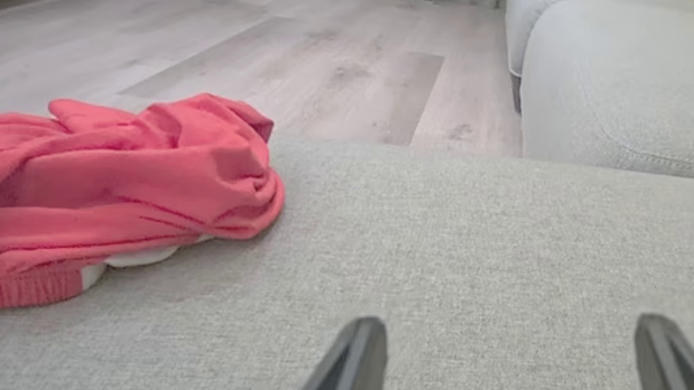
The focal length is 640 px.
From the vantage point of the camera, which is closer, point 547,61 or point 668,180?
point 668,180

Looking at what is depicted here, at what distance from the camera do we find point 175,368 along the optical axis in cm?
23.8

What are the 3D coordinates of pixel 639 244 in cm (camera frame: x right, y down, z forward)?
(15.2, 2.4, 31.3)

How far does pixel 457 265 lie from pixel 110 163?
14.7 centimetres

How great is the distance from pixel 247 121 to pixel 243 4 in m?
2.78

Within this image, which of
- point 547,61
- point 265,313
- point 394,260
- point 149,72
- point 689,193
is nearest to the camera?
point 265,313

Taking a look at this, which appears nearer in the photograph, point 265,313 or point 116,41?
point 265,313

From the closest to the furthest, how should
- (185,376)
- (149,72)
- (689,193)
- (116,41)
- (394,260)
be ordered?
1. (185,376)
2. (394,260)
3. (689,193)
4. (149,72)
5. (116,41)

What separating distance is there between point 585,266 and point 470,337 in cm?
8.4

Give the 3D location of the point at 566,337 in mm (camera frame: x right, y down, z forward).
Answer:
(87, 57, 243)

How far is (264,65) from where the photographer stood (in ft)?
6.90

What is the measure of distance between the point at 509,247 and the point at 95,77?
5.779 feet

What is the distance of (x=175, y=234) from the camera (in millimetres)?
292

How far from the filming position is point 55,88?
1785 millimetres

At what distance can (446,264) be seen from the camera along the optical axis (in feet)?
0.97

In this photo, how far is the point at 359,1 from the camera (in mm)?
3350

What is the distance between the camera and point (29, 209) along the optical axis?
0.27 metres

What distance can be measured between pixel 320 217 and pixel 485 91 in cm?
176.7

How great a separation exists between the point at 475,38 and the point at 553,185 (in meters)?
2.51

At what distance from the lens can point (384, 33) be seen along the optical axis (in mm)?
2704

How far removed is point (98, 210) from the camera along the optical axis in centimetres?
28.1

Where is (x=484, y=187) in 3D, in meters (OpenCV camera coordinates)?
(0.083, -0.005, 0.387)
